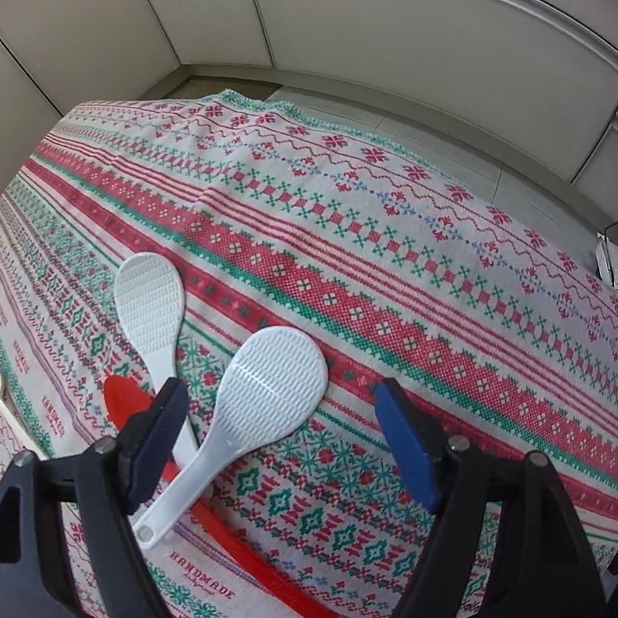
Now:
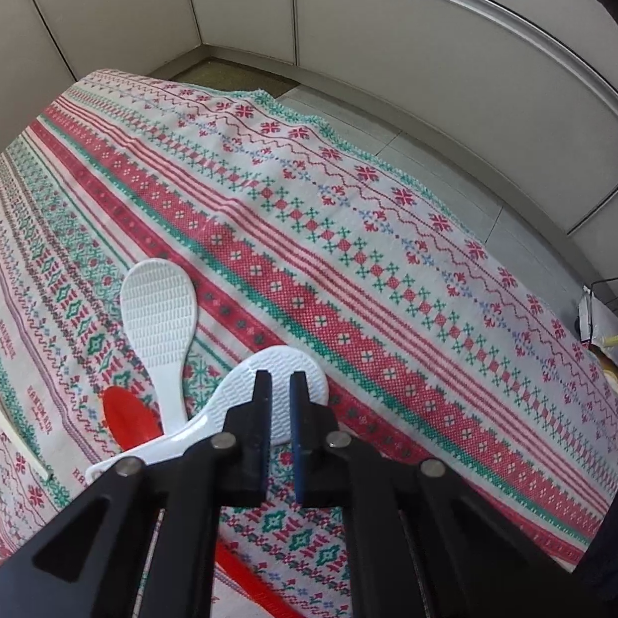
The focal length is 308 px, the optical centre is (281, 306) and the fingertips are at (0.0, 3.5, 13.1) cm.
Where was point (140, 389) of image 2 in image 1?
[138, 378]
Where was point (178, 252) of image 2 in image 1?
[163, 246]
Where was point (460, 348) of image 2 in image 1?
[459, 292]
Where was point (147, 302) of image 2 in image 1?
[137, 294]
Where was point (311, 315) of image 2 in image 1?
[293, 280]
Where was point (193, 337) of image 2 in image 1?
[182, 320]
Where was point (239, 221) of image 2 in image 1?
[216, 207]
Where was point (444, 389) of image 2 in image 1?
[448, 337]
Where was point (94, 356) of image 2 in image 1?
[97, 356]
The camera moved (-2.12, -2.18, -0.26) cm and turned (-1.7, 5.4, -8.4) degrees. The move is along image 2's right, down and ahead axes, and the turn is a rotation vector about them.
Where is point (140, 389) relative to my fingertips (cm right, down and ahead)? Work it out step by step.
Same point in image 1: (138, 378)
Lens distortion: significant, but it mostly cancels in the depth
Corrected for the turn = (138, 378) rotated by (1.7, -5.4, 8.4) degrees = (93, 347)
Shift in x = 93 − 140 = -47 px
Pixels from centre = 93 − 281 = -188 px
Depth = (focal length × move right − pixels from centre × move ahead) ÷ shift = (308 × (-2.12) − (-188) × (-0.26)) ÷ (-47) = (-652.96 − 48.88) ÷ (-47) = -701.84 ÷ (-47) = 14.9 cm
Right of the camera ≈ -7.6 cm
Down from the camera ≈ 4.4 cm
From the fingertips = (right, down, depth) − fingertips = (-7.6, 4.4, 14.9) − (0.0, 3.5, 13.1) = (-7.6, 0.9, 1.8) cm
Is that point where the fingertips would close? no
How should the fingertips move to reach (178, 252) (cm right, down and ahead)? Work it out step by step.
Same point in image 1: (163, 246)
Lens distortion: small
Corrected for the turn = (163, 246) rotated by (1.7, -5.4, 8.4) degrees = (139, 214)
Shift in x = 139 − 178 = -39 px
Pixels from centre = 139 − 281 = -142 px
Depth = (focal length × move right − pixels from centre × move ahead) ÷ shift = (308 × (-2.12) − (-142) × (-0.26)) ÷ (-39) = (-652.96 − 36.92) ÷ (-39) = -689.88 ÷ (-39) = 17.7 cm
Right of the camera ≈ -6.3 cm
Down from the camera ≈ -3.3 cm
From the fingertips = (right, down, depth) − fingertips = (-6.3, -3.3, 17.7) − (0.0, 3.5, 13.1) = (-6.3, -6.8, 4.6) cm
Is that point where the fingertips would close? no
